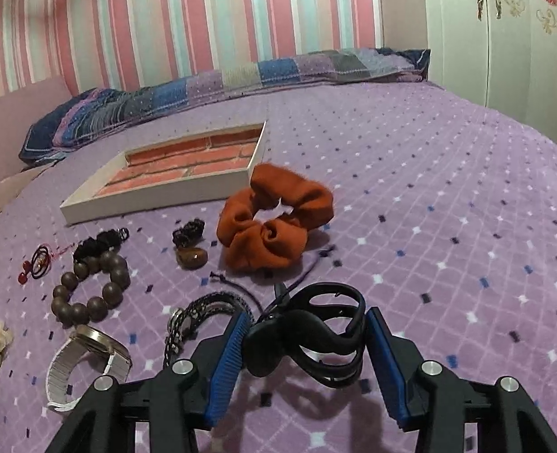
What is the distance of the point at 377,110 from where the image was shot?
59.7 centimetres

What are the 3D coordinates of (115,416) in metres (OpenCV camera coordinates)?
(-0.045, 0.048, 0.051)

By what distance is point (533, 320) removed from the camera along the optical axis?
11.8 cm

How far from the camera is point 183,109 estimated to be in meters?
1.058

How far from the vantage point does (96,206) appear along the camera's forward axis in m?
0.339

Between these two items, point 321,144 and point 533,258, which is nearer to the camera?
point 533,258

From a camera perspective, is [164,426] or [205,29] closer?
[164,426]

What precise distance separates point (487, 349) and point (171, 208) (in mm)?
347

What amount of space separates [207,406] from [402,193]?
273 millimetres

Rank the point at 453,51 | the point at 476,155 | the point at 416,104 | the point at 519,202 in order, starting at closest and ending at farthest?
the point at 519,202 → the point at 476,155 → the point at 416,104 → the point at 453,51

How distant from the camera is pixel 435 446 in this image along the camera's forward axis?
37 millimetres

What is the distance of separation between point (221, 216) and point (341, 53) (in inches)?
51.29

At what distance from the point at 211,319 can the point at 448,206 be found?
9.45 inches

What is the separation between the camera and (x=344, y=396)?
119 mm

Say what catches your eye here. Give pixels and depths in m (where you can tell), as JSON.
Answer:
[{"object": "black rubbery band", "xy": [322, 338]}, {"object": "headboard-side pillow", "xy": [214, 86], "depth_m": 1.055}]

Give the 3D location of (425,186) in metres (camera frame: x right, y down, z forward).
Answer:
(0.163, -0.047, 0.279)

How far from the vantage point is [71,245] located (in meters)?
0.300

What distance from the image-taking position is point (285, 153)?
0.428 metres
